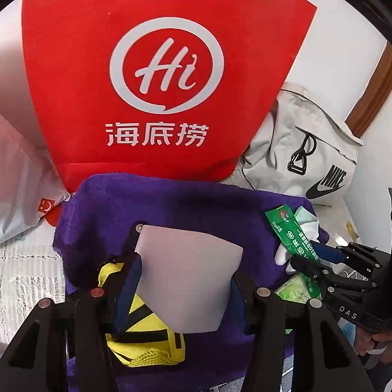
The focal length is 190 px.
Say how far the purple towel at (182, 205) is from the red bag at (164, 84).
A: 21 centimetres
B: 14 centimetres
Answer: B: 14 centimetres
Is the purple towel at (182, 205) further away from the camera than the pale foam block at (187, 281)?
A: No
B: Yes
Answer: B: Yes
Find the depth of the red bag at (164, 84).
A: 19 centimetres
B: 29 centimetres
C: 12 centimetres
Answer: C: 12 centimetres
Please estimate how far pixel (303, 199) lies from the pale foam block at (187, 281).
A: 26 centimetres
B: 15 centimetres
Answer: A: 26 centimetres
